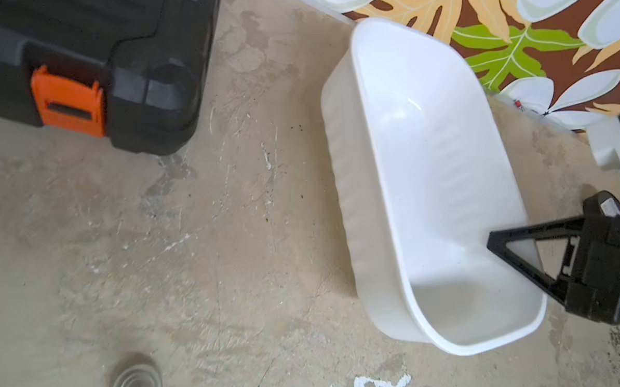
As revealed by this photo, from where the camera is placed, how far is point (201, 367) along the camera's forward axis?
0.24 metres

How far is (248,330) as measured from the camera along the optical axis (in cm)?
26.0

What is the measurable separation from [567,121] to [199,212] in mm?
697

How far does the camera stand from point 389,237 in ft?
0.75

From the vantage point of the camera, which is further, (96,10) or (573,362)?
(573,362)

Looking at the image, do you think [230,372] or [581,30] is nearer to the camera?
[230,372]

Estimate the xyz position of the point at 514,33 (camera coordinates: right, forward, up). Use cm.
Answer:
(28.6, 50.8, 20.9)

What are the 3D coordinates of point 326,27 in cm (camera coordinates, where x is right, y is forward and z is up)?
(2.0, 43.3, 18.6)

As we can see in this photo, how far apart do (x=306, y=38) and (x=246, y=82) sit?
107mm

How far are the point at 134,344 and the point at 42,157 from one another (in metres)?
0.14

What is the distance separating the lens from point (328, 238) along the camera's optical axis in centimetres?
32.2

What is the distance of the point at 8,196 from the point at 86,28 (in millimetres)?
115

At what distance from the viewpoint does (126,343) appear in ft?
0.73

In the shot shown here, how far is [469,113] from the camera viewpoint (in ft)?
1.20

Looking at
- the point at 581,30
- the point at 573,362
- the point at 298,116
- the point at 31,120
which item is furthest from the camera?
the point at 581,30

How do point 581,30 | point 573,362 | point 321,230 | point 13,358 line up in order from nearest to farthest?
point 13,358
point 321,230
point 573,362
point 581,30

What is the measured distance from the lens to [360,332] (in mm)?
299

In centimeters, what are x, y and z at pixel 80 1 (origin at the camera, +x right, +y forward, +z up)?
(-13.8, 21.3, 10.8)

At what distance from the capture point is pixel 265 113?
0.34 metres

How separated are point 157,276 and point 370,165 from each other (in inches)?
6.64

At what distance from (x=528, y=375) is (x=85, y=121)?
0.47m

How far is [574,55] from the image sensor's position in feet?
1.76

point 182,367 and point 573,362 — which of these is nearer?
point 182,367
